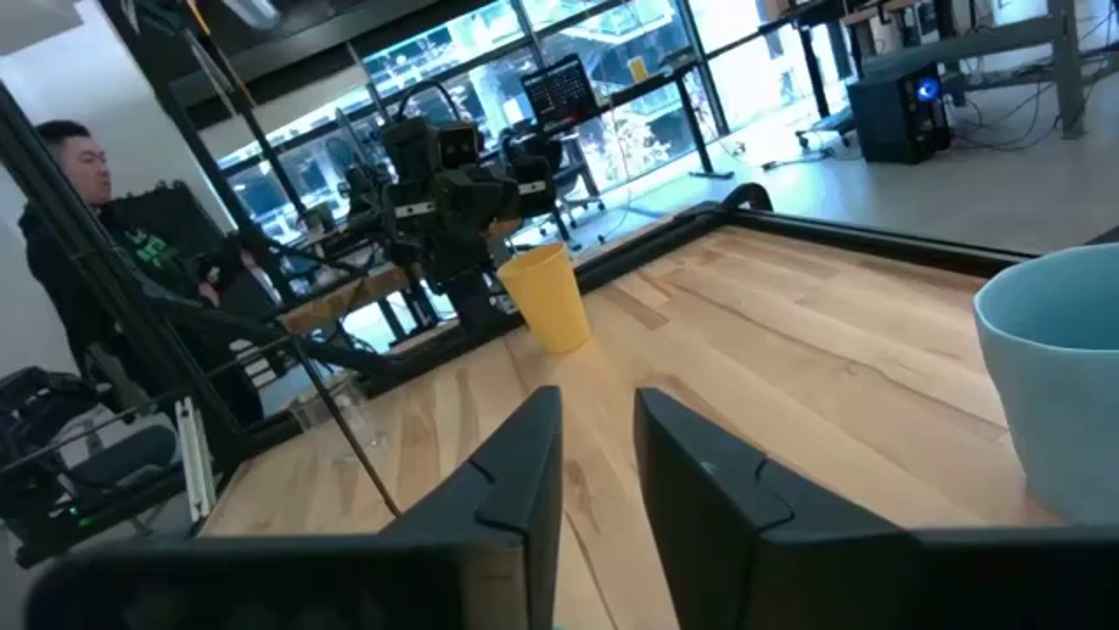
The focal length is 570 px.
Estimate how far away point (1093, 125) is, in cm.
264.3
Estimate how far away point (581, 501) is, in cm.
39.5
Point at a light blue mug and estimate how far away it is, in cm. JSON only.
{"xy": [1046, 305], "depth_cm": 25.9}
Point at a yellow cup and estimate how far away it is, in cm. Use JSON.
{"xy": [537, 273], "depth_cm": 60.8}
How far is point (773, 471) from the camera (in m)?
0.074
